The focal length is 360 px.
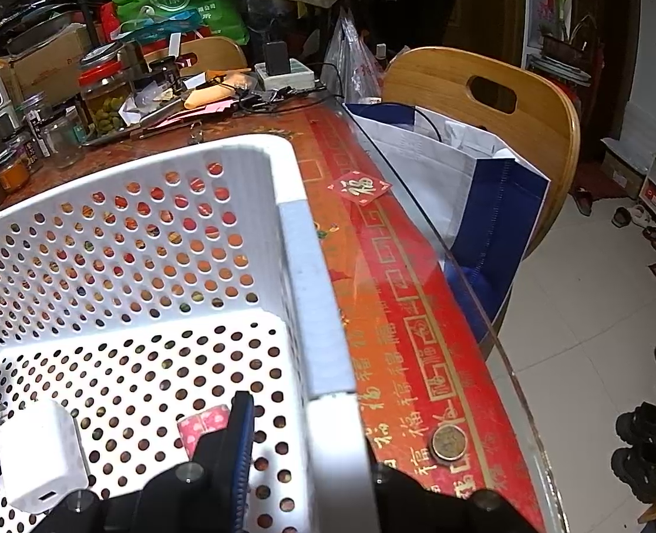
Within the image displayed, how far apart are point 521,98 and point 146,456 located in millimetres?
610

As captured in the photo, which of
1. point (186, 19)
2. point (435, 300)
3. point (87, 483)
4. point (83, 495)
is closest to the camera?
point (83, 495)

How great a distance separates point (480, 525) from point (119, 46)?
2.590ft

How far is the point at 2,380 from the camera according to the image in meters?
0.195

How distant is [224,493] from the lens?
0.227 ft

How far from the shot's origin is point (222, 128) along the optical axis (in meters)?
0.523

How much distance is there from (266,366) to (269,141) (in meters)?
0.127

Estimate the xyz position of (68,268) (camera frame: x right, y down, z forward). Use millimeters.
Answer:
(-168, -3, 193)

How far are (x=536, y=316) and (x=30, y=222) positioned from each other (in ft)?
4.550

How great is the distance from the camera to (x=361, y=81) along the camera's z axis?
0.755 m

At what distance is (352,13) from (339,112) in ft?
1.354

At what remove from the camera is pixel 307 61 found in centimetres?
89.8

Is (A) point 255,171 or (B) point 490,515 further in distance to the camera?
(A) point 255,171

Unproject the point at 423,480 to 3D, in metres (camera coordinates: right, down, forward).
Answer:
(0.054, 0.111, 0.164)

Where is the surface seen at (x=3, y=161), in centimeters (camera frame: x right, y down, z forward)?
(-59.2, -22.7, 45.4)

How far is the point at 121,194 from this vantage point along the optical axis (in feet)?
0.562

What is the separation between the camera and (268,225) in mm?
189

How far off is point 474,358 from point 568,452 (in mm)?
977

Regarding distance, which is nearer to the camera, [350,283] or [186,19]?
[350,283]

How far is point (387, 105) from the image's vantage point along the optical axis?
23.60 inches

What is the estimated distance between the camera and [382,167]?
40.2 cm

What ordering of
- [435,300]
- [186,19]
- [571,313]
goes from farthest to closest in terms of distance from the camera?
[571,313]
[186,19]
[435,300]
